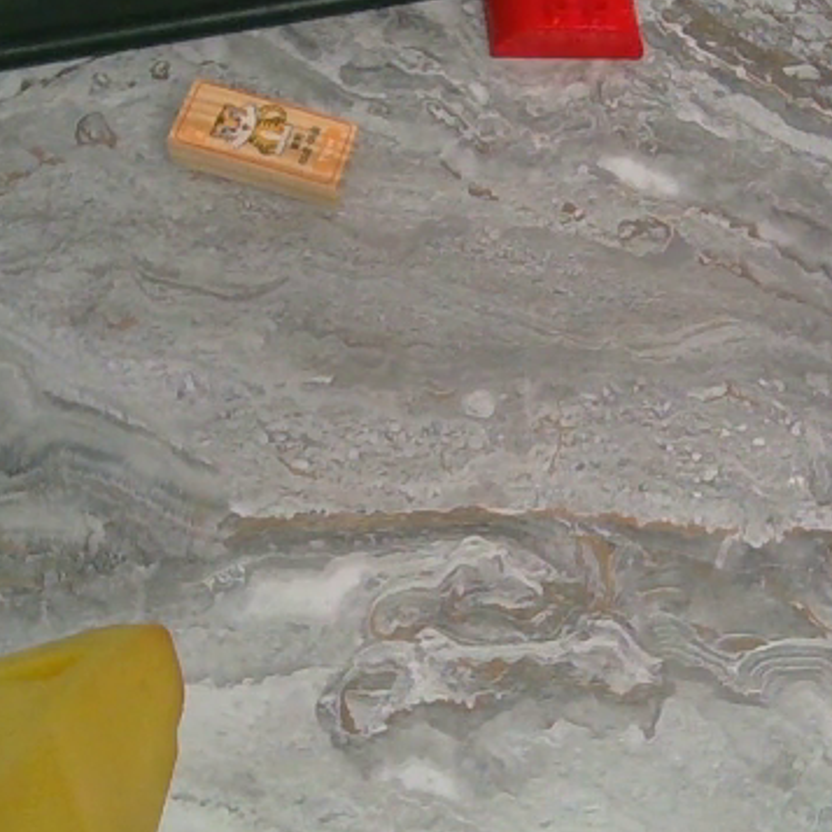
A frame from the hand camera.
Someone told to hand over the left one of the small orange card at pixel (236, 134) and the red plastic building brick at pixel (551, 10), as seen in this photo, gives the small orange card at pixel (236, 134). Was that wrong?
no

Seen from in front of a backlit sign showing this photo, does the red plastic building brick at pixel (551, 10) appear to the left or right of the small orange card at pixel (236, 134)?
right

